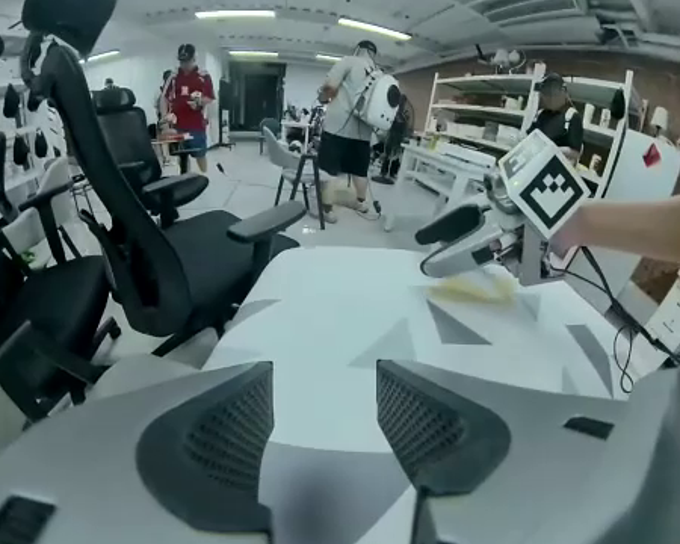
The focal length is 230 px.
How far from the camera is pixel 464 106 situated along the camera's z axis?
2520mm

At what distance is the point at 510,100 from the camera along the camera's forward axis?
77.71 inches

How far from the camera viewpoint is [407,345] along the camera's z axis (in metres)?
0.20

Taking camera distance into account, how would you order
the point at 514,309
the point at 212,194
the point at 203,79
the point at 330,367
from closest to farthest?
the point at 330,367, the point at 514,309, the point at 203,79, the point at 212,194

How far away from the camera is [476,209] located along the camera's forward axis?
0.796 feet

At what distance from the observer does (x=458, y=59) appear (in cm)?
293.6

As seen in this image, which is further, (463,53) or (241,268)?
(463,53)

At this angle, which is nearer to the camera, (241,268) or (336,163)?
(241,268)

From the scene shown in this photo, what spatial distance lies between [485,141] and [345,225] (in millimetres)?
2187

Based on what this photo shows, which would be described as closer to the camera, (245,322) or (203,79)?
(245,322)

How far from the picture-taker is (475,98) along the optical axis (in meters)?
2.67

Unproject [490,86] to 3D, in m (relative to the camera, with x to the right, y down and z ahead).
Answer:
(2.200, -2.606, 2.302)

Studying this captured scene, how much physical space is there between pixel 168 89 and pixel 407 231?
9.656 ft

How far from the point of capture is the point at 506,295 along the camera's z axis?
26.4 cm

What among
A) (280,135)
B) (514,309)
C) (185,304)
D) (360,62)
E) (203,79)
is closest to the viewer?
(514,309)

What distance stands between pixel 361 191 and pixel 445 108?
8.221ft

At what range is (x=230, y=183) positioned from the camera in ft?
8.97

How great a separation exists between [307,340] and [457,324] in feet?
0.50

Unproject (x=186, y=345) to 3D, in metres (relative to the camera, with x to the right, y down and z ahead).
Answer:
(-0.730, 0.366, 0.959)

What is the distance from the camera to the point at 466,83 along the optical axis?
99.75 inches

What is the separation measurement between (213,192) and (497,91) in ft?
13.89

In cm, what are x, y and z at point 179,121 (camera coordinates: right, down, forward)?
(-173.3, -157.4, 181.2)

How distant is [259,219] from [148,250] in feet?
0.87
